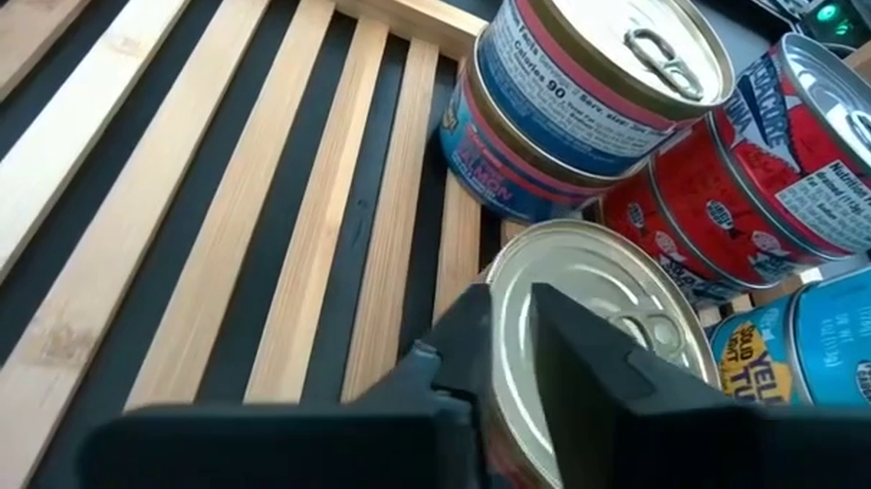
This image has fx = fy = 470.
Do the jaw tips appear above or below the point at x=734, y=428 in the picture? Above.
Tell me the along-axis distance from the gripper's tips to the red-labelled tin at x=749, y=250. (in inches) 2.6 inches.
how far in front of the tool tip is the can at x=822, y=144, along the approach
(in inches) 2.0 inches.
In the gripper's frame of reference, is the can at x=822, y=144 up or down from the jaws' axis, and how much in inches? Up by 1.2 inches.
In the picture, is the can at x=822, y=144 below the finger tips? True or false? False.
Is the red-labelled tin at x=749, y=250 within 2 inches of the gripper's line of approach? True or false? False.
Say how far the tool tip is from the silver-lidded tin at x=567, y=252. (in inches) 1.8 inches.
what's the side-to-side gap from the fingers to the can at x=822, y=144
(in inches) Right by 4.1 inches.
